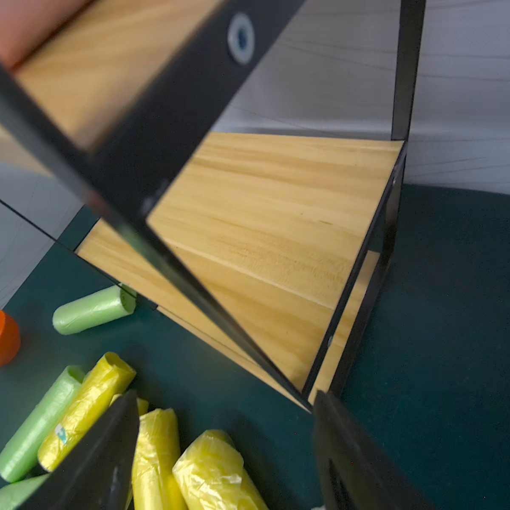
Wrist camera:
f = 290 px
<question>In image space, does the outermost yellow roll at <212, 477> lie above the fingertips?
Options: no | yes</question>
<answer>no</answer>
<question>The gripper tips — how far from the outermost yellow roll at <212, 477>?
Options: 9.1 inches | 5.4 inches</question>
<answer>9.1 inches</answer>
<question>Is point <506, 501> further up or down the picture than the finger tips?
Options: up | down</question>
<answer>down</answer>
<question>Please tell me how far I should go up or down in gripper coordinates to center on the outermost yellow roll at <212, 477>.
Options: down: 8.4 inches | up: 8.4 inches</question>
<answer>down: 8.4 inches</answer>
